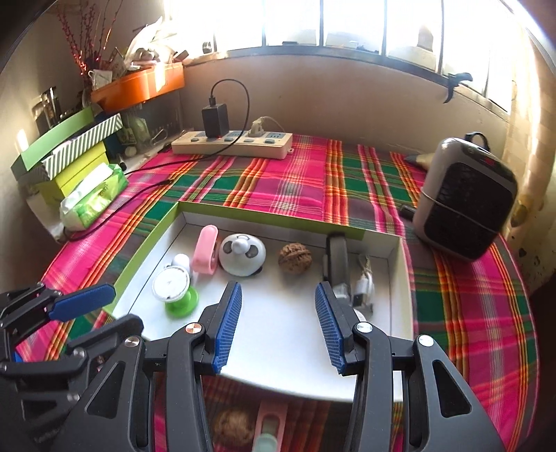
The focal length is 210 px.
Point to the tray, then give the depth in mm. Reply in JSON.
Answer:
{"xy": [285, 333], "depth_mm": 158}

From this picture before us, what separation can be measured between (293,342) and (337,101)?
0.48 meters

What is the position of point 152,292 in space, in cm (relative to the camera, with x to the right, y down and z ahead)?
(-12.2, 5.9, 18.0)

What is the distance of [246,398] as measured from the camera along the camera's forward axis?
12.1 centimetres

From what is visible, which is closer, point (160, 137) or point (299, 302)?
point (299, 302)

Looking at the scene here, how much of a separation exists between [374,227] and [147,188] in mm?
347

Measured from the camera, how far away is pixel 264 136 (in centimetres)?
38.3

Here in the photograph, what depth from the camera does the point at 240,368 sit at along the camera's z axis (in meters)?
0.14

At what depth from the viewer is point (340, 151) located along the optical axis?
0.40 m

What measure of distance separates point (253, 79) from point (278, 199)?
14.34 inches

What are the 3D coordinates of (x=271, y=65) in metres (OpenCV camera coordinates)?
(-0.010, -0.392, 0.390)

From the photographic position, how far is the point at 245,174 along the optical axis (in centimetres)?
32.2

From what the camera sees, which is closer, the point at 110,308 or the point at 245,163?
the point at 110,308

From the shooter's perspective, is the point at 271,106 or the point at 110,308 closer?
the point at 110,308

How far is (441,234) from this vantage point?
0.19 metres

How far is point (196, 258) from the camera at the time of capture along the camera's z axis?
7.28 inches

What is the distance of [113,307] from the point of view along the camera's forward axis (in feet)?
0.46

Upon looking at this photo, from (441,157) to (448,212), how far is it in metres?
0.06
